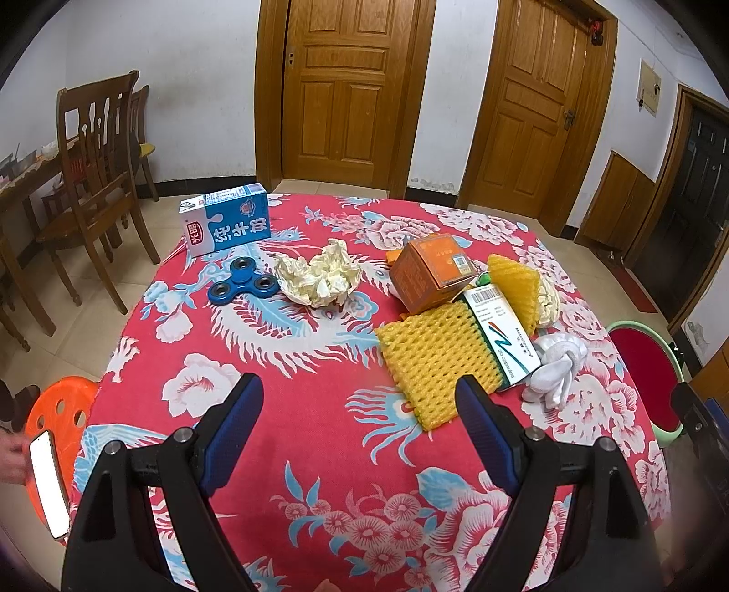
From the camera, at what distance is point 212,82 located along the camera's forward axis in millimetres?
1149

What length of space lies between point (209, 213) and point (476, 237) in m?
0.37

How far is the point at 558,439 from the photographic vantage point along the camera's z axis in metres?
0.17

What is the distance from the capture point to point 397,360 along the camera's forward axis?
0.643 feet

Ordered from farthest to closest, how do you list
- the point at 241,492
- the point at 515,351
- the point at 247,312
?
1. the point at 247,312
2. the point at 515,351
3. the point at 241,492

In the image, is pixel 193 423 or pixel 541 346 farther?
pixel 541 346

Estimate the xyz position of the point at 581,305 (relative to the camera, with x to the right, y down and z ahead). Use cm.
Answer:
(31.0, 0.6, 30.5)

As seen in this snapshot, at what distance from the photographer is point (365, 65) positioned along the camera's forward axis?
1.30 metres

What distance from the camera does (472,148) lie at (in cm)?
146.5

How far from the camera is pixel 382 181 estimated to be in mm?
1844

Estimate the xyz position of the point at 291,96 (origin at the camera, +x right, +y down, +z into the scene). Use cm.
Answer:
(-47.0, -138.5, 147.8)

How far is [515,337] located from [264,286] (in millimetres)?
235

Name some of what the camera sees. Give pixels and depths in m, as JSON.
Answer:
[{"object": "fidget spinner", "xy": [242, 280], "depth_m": 0.259}, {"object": "floral tablecloth", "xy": [319, 456], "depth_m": 0.162}]

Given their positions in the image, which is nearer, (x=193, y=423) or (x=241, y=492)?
(x=241, y=492)

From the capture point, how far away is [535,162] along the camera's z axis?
5.425 ft

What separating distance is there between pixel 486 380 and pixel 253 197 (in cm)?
30.0

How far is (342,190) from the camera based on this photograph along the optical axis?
71.40 inches

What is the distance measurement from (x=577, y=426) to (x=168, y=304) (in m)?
0.41
